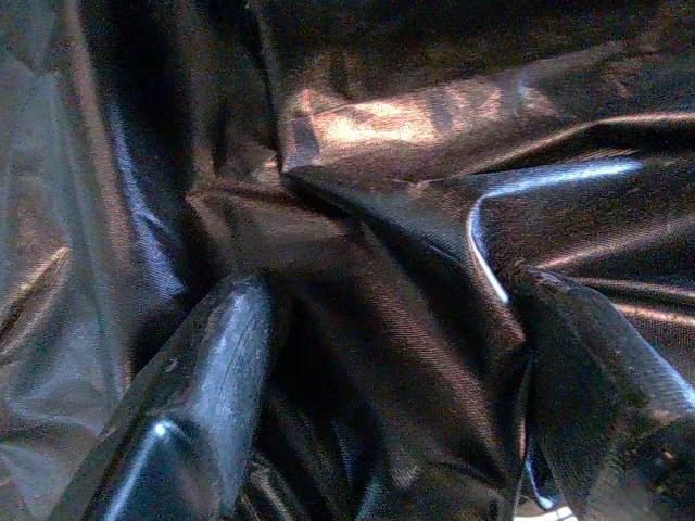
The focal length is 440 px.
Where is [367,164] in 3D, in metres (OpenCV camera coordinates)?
(0.004, -0.024, 0.112)

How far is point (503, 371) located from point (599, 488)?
2.8cm

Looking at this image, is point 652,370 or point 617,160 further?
point 617,160

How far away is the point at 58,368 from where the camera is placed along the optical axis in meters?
0.103

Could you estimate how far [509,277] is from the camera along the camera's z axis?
9.8 cm

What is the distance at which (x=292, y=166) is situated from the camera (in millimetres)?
114

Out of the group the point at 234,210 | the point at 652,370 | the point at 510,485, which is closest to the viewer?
the point at 652,370

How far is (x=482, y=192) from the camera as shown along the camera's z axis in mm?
102

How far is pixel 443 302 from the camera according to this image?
9.2 centimetres

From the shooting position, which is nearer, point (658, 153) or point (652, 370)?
point (652, 370)

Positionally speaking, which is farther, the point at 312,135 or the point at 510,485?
the point at 312,135

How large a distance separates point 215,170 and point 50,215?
40 mm

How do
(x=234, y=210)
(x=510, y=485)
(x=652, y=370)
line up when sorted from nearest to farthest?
(x=652, y=370), (x=510, y=485), (x=234, y=210)

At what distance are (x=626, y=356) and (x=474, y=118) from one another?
74 millimetres

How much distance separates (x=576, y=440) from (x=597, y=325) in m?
0.019

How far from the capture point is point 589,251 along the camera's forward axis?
10.4 centimetres

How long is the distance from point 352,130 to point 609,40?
0.068 meters

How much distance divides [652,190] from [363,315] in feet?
0.246

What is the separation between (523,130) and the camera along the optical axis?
11.4 centimetres

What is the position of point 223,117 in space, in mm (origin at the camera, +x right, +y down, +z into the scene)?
(-34, -37, 116)

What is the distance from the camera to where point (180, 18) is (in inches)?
3.98

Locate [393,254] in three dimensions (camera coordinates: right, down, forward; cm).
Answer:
(0.9, -0.1, 9.8)

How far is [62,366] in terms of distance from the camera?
0.335ft
